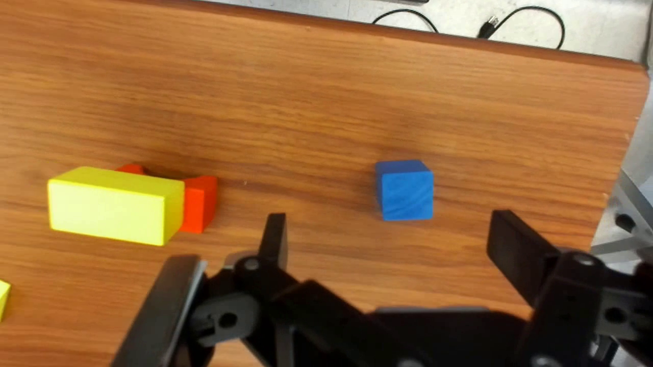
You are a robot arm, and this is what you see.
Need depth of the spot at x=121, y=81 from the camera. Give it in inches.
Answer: 9.5 inches
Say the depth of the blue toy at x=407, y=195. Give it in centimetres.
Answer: 22.6 centimetres
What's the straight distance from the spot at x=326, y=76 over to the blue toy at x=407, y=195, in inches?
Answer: 3.5 inches
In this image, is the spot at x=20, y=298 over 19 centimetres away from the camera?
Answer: yes
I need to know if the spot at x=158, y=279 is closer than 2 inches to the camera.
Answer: no
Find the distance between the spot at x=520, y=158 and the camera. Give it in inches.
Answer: 9.8 inches
